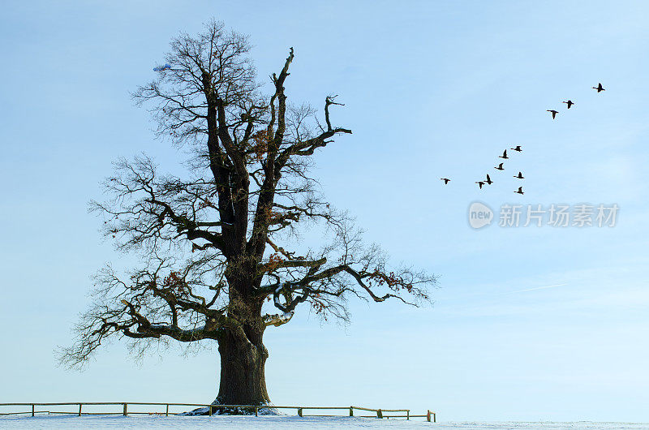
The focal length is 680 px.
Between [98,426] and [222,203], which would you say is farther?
[222,203]

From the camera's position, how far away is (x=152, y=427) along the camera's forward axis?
22.7 meters

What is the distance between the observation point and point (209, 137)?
31.3m

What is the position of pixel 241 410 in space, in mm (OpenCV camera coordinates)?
(-3430, 8082, 28062)

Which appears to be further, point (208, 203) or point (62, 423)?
point (208, 203)

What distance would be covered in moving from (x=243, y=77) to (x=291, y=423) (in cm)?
1530

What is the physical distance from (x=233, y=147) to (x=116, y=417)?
40.1 feet

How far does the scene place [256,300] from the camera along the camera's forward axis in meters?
30.1

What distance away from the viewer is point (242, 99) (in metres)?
30.6

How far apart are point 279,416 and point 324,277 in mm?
6174

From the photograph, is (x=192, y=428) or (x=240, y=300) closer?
(x=192, y=428)

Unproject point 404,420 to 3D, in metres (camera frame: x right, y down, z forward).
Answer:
(3.38, 8.70, 28.78)

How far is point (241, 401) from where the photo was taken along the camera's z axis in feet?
93.6

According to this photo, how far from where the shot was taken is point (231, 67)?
101 ft

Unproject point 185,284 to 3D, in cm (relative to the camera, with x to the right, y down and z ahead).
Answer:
(-575, 287, 2812)

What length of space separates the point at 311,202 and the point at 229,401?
9488mm

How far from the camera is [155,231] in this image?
30.2 m

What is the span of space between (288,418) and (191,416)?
381 centimetres

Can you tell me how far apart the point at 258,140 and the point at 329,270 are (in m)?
6.53

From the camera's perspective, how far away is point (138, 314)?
92.4 feet

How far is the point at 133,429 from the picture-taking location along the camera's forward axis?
2227 cm
